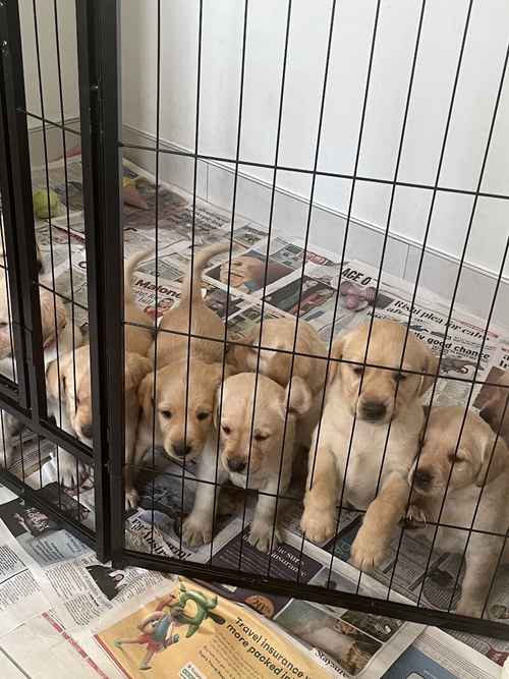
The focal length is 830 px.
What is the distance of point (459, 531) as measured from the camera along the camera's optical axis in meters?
1.27

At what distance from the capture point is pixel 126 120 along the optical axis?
2.43 metres

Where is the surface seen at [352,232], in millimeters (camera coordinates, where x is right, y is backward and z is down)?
(241, -2043, -262)

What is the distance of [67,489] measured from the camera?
149cm

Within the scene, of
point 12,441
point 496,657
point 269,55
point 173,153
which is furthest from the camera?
point 269,55

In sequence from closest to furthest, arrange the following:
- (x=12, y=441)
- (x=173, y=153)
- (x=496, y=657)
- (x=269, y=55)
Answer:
(x=173, y=153) → (x=496, y=657) → (x=12, y=441) → (x=269, y=55)

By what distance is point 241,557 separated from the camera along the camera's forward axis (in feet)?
4.46

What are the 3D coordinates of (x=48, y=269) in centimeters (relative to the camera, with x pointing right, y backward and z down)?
(-36, -145, -12)

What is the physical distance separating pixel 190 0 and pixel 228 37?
0.57 ft

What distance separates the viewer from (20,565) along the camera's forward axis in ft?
4.41

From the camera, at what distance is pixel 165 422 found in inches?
50.8

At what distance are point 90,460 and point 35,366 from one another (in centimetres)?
20

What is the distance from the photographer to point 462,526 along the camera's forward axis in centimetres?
126

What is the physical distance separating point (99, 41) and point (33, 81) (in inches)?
22.7

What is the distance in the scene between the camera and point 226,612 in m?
1.28

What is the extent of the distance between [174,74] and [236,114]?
28 centimetres

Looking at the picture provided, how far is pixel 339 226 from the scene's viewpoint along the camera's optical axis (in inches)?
82.4

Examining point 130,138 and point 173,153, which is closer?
point 173,153

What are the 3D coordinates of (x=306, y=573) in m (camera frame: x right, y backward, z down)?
(0.08, -1.34, 0.38)

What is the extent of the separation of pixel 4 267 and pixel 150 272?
38 centimetres

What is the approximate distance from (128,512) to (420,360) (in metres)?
0.58

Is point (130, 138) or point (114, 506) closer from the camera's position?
point (114, 506)

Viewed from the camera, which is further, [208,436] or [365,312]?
[365,312]
